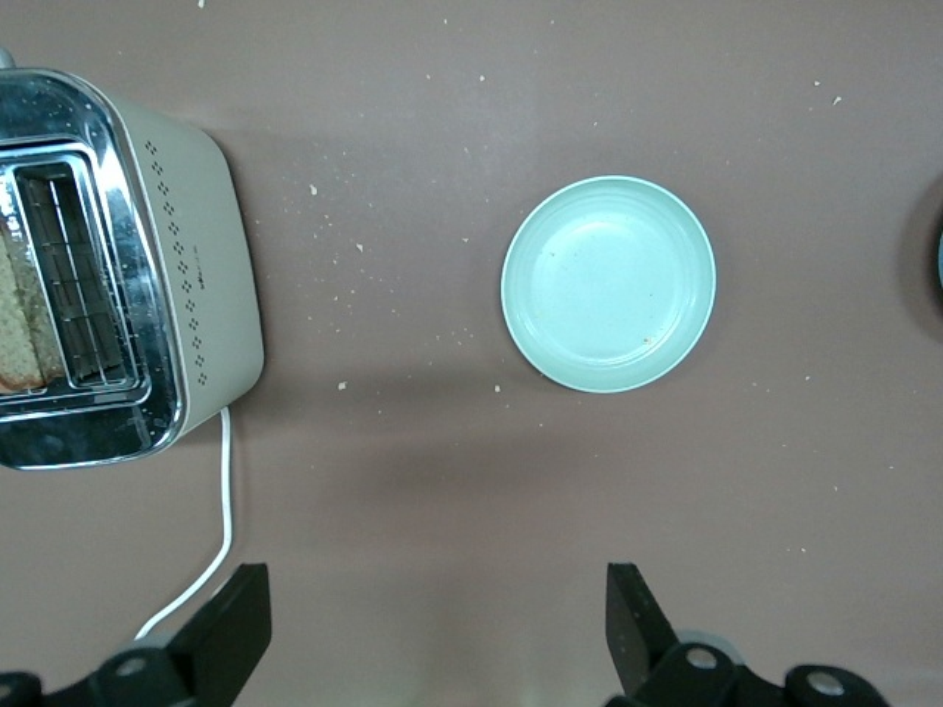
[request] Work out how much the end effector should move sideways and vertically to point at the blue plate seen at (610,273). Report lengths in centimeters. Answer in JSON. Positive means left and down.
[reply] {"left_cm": -13.6, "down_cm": -11.1}
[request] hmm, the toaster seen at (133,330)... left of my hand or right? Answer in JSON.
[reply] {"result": "left"}
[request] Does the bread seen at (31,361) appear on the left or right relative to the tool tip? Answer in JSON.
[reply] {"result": "left"}
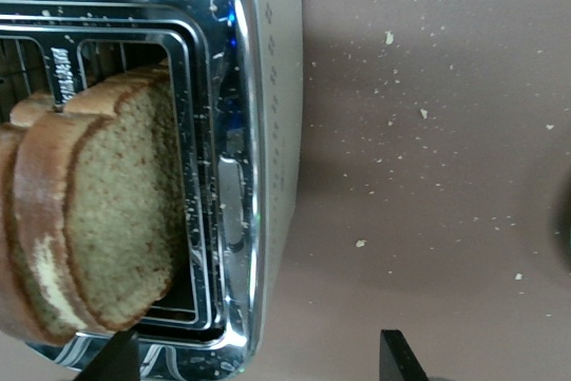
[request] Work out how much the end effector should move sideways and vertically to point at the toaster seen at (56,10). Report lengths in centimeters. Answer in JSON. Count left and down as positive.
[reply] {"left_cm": 7.3, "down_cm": -12.6}
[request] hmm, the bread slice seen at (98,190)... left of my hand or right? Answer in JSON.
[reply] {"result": "left"}
